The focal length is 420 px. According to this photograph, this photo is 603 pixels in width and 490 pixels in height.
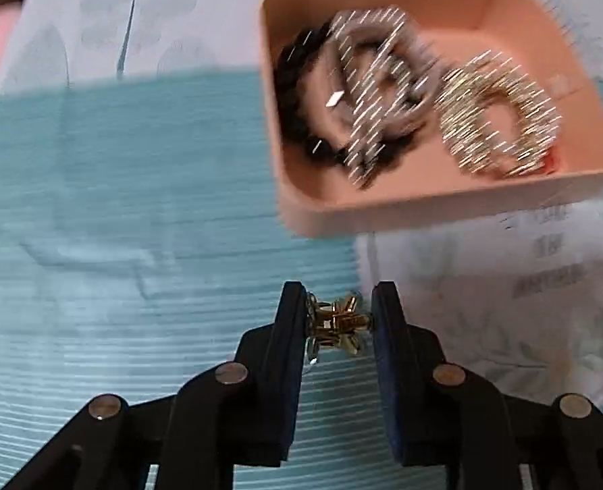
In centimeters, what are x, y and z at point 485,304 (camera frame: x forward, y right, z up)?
(18.9, 8.9, -3.1)

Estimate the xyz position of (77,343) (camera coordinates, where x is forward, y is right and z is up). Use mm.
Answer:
(170, -104, -48)

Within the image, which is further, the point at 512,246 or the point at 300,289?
the point at 512,246

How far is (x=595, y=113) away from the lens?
17.6 cm

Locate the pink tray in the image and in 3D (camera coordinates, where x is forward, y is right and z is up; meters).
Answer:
(443, 207), at (0.169, 0.060, 0.015)

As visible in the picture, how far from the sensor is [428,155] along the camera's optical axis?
20.5 cm

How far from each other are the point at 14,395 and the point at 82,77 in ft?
0.582

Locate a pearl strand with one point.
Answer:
[375,86]

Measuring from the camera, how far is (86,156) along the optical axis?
19.2 cm

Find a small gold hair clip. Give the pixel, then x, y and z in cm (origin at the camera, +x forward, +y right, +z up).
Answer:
(336,329), at (12.4, 1.0, -2.6)

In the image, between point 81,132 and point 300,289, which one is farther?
point 81,132

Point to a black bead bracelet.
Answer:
(292, 99)

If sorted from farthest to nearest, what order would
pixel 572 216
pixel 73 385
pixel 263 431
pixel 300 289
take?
1. pixel 572 216
2. pixel 73 385
3. pixel 300 289
4. pixel 263 431

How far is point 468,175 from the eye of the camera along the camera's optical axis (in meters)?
0.202

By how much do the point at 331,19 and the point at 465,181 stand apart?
11.6 cm

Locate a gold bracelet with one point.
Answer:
(497,119)

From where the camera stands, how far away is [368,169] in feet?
0.628

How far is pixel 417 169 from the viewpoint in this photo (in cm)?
20.2

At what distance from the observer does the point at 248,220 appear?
0.191 metres

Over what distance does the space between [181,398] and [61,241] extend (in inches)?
5.58

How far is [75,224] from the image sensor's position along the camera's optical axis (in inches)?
7.21

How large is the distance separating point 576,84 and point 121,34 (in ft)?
0.897
